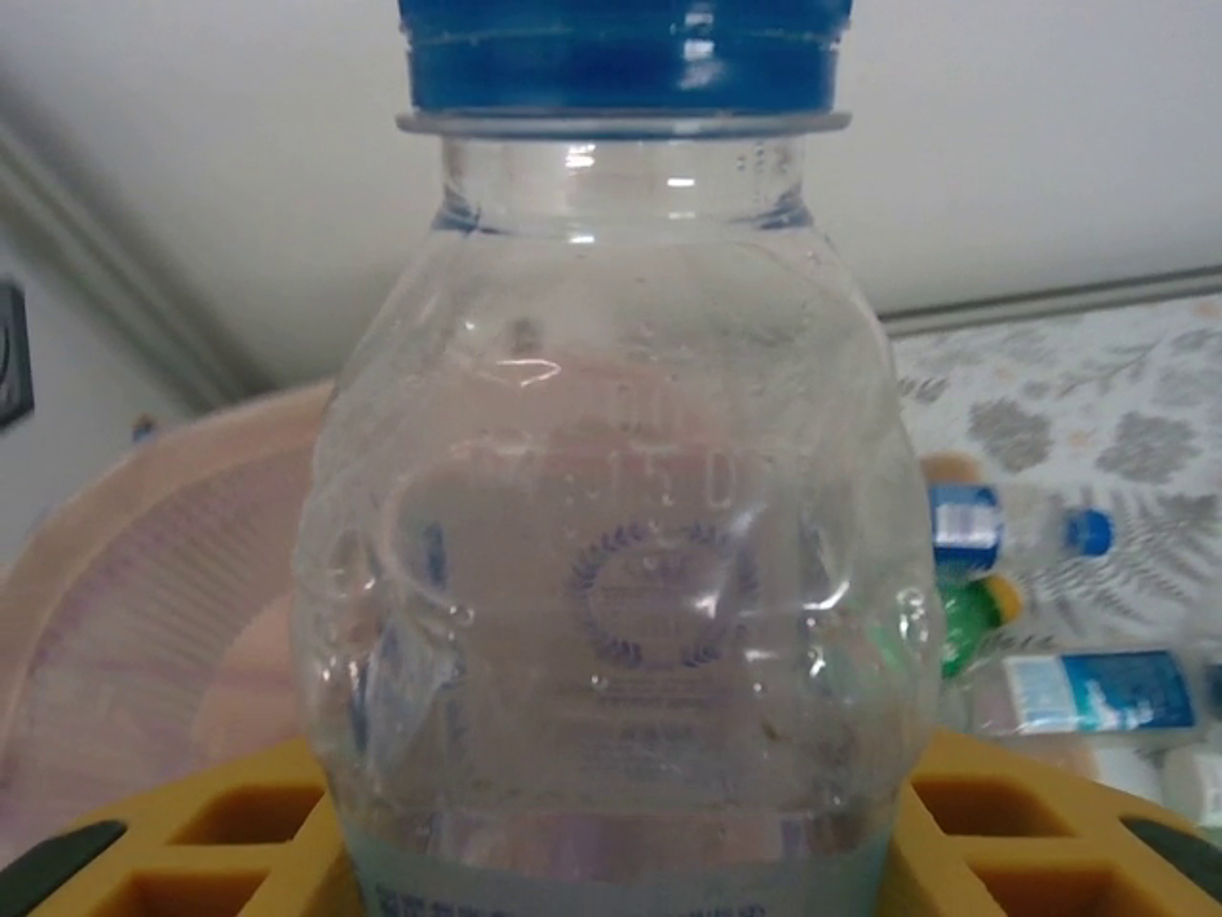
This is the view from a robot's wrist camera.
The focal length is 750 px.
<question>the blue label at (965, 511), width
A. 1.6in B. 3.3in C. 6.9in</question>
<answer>A</answer>
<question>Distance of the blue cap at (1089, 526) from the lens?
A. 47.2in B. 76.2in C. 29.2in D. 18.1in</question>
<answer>D</answer>
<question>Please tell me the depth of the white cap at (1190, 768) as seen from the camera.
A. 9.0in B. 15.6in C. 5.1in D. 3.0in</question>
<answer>B</answer>
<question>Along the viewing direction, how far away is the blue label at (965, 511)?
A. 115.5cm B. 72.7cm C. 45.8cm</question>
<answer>C</answer>
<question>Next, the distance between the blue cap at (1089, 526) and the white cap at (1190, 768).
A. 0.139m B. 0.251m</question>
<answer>A</answer>
